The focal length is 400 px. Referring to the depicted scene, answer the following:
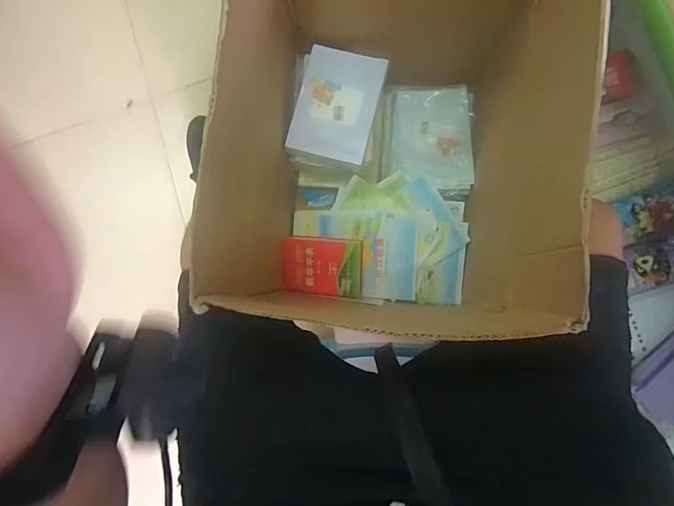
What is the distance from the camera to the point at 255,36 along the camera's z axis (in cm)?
45.2

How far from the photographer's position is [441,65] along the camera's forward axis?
0.775m

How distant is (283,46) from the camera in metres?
0.577

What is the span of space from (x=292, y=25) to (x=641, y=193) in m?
0.700

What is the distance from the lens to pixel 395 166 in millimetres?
718

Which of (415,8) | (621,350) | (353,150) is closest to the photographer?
(621,350)

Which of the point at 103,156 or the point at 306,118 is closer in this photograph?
the point at 306,118

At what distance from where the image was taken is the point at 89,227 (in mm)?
981

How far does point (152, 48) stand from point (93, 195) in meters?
0.449

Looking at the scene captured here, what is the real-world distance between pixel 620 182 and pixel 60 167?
118.9 centimetres

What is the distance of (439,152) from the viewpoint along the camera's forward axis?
723 millimetres

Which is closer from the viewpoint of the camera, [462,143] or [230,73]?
[230,73]

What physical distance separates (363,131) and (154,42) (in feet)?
2.688

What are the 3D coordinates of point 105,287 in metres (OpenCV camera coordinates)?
(-0.575, 0.085, 1.005)

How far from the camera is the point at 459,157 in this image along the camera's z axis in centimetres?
71.7

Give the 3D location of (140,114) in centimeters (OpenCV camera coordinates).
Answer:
(-51.9, -36.7, 107.0)

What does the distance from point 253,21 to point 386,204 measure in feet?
1.195

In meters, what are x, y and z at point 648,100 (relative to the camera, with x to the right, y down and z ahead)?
(0.606, -0.296, 0.787)

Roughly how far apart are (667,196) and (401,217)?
1.658 ft

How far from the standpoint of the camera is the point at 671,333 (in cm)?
74.6

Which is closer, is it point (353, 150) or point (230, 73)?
point (230, 73)

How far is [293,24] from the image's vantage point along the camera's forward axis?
1.947 ft

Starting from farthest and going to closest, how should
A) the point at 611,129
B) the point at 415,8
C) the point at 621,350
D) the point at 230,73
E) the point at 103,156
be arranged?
the point at 103,156 → the point at 611,129 → the point at 415,8 → the point at 621,350 → the point at 230,73
